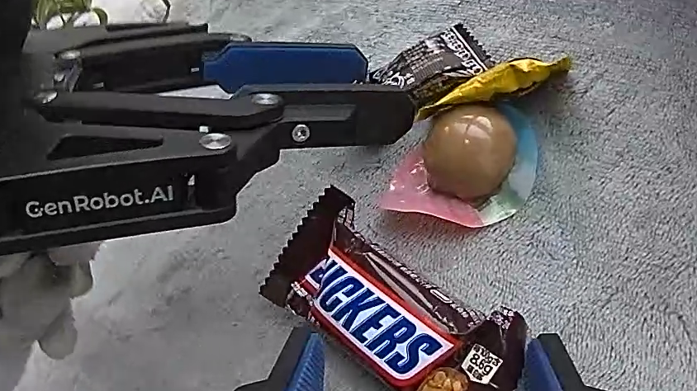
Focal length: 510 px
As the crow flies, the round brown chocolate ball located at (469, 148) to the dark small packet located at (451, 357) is 2 inches.
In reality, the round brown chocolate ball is 1 inch wide.
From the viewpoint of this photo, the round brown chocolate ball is 5 inches away.
